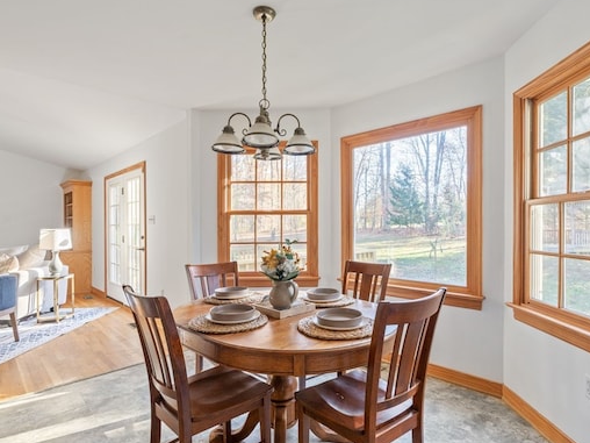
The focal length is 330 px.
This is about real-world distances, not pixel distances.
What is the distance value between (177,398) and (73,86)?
3326 millimetres

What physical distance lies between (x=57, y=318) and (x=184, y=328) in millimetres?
3924

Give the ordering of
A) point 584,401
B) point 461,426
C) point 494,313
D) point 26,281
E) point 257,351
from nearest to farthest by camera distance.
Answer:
1. point 257,351
2. point 584,401
3. point 461,426
4. point 494,313
5. point 26,281

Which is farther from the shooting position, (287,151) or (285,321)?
(287,151)

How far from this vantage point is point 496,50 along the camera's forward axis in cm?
226

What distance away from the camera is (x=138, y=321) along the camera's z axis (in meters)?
1.46

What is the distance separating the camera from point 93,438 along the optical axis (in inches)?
78.9

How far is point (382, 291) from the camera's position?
7.19 feet

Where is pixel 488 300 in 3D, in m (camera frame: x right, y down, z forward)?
(1.44, 0.59, 2.35)

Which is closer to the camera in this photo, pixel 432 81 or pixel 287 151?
pixel 287 151

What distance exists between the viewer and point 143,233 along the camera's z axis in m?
4.67

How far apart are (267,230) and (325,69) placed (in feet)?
5.36

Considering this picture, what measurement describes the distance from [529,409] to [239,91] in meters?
3.28

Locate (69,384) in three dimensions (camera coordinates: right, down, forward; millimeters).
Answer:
(-1788, 1300, 2723)

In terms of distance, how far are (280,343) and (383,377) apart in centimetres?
166

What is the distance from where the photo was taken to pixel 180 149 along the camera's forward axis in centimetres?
381

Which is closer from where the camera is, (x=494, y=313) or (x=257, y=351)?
(x=257, y=351)

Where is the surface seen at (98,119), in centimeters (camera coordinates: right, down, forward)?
(-237, -123, 422)

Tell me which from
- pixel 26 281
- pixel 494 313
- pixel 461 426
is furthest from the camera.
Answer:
pixel 26 281

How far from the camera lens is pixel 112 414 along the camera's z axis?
226 cm

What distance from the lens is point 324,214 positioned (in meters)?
3.37

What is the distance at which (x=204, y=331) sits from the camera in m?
1.48

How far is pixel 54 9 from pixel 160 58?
661mm
